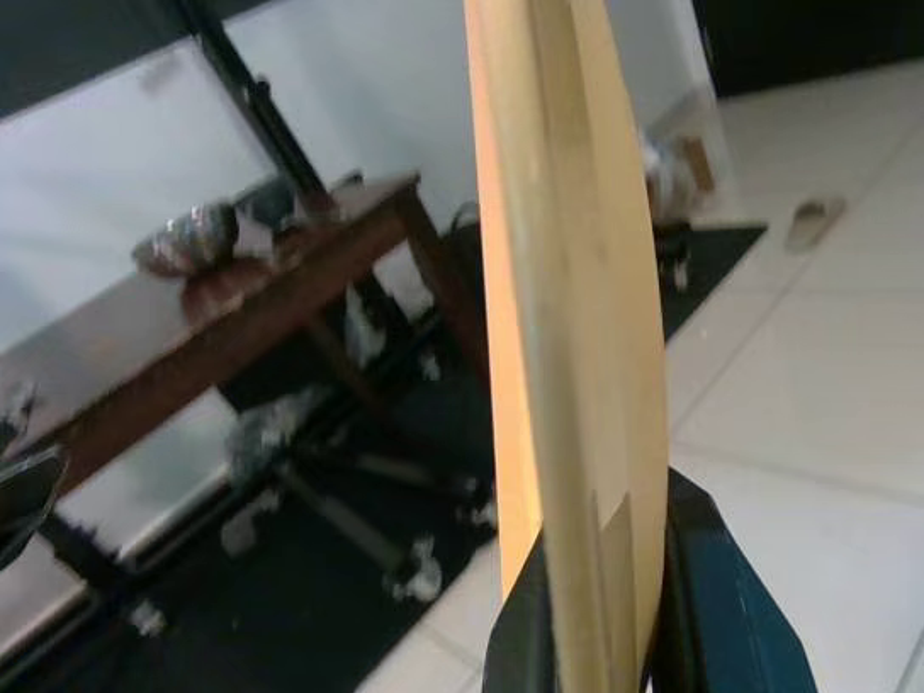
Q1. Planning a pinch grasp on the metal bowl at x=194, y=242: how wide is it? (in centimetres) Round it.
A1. Roughly 8 cm.

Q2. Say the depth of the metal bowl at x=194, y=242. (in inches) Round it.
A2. About 37 in from the camera.

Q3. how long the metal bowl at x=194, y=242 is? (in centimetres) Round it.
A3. Around 14 cm long.

